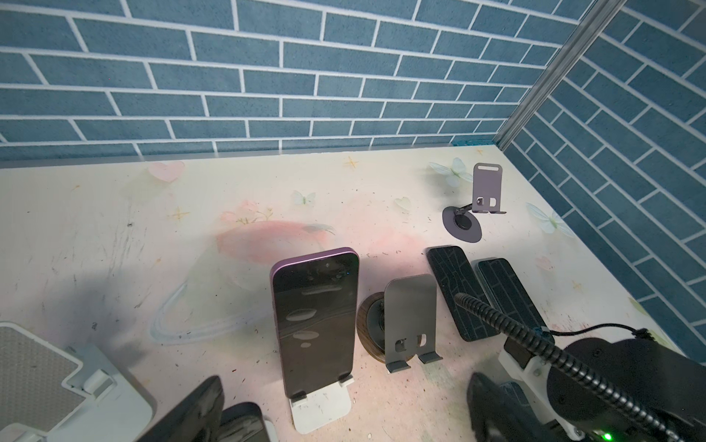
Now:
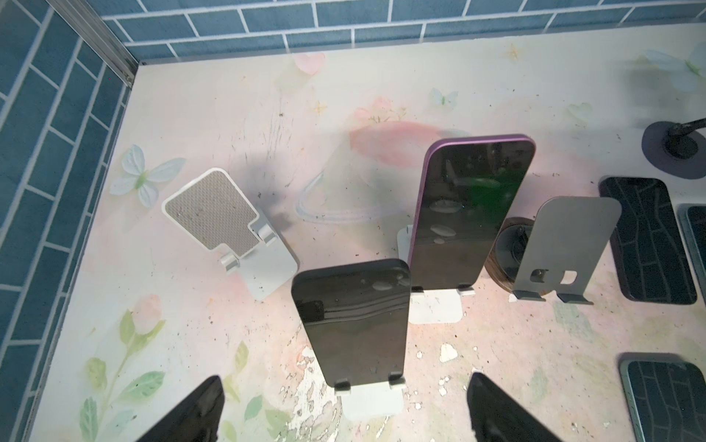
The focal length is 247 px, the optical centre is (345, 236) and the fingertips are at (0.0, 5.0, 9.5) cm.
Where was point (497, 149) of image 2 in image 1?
[330, 262]
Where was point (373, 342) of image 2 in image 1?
out of view
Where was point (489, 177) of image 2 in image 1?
[331, 283]
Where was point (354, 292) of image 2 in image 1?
out of view
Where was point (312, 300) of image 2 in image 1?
out of view
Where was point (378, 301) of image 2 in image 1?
out of view
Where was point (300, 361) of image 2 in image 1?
out of view
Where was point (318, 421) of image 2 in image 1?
out of view
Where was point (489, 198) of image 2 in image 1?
[337, 299]
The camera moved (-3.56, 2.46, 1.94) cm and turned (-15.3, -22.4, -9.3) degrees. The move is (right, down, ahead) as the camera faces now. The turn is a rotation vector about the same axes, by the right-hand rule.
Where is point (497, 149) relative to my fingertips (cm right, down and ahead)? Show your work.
Same point in image 1: (330, 262)
Lens distortion: small
Corrected for the turn = (330, 262) rotated by (15.3, 22.4, 9.3) degrees = (431, 200)
Shift in x = 431 - 497 = -66 px
Pixels from centre = 431 - 345 = 86 px
Depth = (focal length * move right - pixels from centre * move ahead) / shift = (247 * (-3.56) - 86 * 1.94) / (-66) = (-879.32 - 166.84) / (-66) = -1046.16 / (-66) = 15.9 cm
Right of the camera ~ 9.8 cm
Down from the camera ~ -5.2 cm
From the fingertips = (right, down, depth) - fingertips = (9.8, -5.2, 15.9) - (0.0, 5.0, 9.5) = (9.8, -10.2, 6.4) cm
Between the fingers? no
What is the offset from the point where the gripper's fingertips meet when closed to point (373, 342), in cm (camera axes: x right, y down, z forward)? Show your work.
Same point in image 1: out of view, so can't triangulate
Depth ~ 18.6 cm
Right of the camera ~ 2.1 cm
Down from the camera ~ 7.4 cm
From the fingertips = (right, down, depth) - fingertips = (2.1, 7.4, 18.6) - (0.0, 5.0, 9.5) = (2.1, 2.4, 9.1) cm
Between the fingers? no
